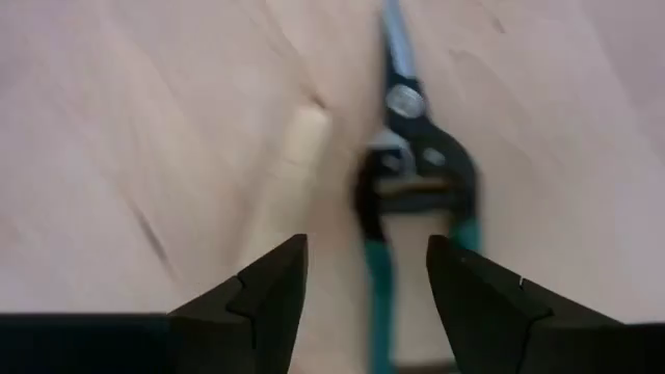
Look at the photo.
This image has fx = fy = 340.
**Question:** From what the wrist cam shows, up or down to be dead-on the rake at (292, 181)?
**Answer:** Up.

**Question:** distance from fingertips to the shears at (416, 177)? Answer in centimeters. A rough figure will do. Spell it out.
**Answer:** Four centimetres.

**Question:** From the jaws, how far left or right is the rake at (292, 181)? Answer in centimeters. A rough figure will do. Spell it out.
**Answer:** Three centimetres left.

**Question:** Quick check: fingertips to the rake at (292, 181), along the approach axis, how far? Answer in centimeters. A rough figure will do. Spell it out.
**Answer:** Three centimetres.

